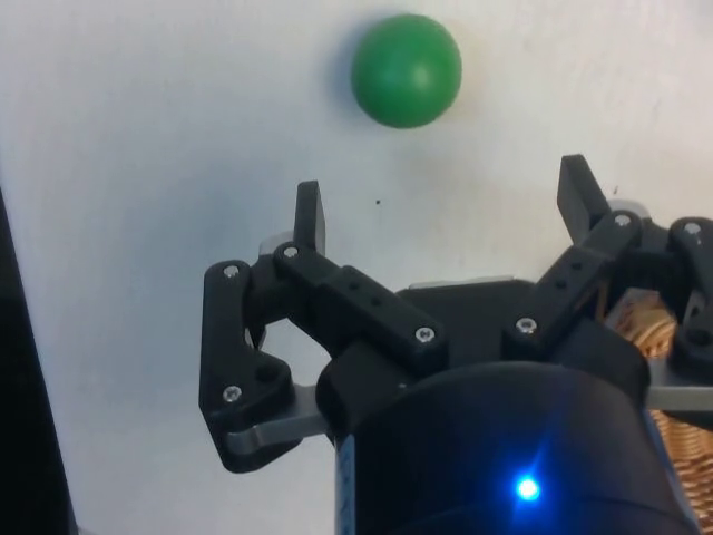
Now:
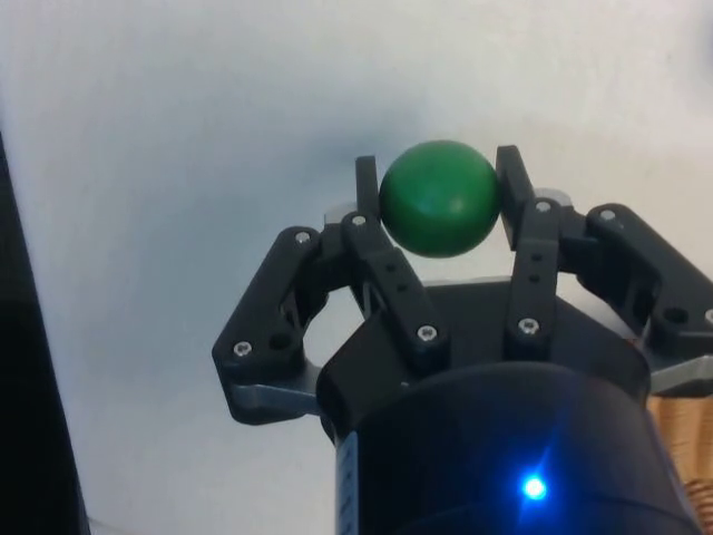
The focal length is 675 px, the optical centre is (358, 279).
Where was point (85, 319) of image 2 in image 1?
[65, 276]
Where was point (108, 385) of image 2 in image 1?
[91, 350]
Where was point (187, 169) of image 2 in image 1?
[170, 108]
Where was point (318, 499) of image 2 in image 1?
[312, 476]
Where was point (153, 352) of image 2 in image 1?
[137, 314]
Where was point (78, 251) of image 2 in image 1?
[57, 200]
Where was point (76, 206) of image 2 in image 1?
[53, 150]
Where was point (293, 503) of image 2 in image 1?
[286, 480]
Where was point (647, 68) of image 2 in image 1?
out of view
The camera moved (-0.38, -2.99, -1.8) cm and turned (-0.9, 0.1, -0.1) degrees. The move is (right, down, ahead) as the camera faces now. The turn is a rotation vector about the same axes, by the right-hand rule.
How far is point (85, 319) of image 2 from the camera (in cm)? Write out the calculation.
Match in image 1: (65, 276)
Lens distortion: small
Without the rotation = (65, 276) rotated by (0.9, -0.1, 0.1) degrees = (64, 265)
Disparity in y = 265 - 319 = -54 px
Pixels from centre = 265 - 279 = -14 px
Depth = (focal length * move down - pixels from centre * move ahead) / disparity = (675 * (-2.99) - (-14) * (-1.8)) / (-54) = (-2018.25 - 25.2) / (-54) = -2043.45 / (-54) = 37.8 cm
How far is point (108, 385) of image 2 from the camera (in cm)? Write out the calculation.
Match in image 1: (91, 350)
Lens distortion: small
Without the rotation = (91, 350) rotated by (0.9, -0.1, 0.1) degrees = (90, 339)
Disparity in y = 339 - 385 = -46 px
Pixels from centre = 339 - 279 = 60 px
Depth = (focal length * move down - pixels from centre * move ahead) / disparity = (675 * (-2.99) - 60 * (-1.8)) / (-46) = (-2018.25 - (-108)) / (-46) = -1910.25 / (-46) = 41.5 cm
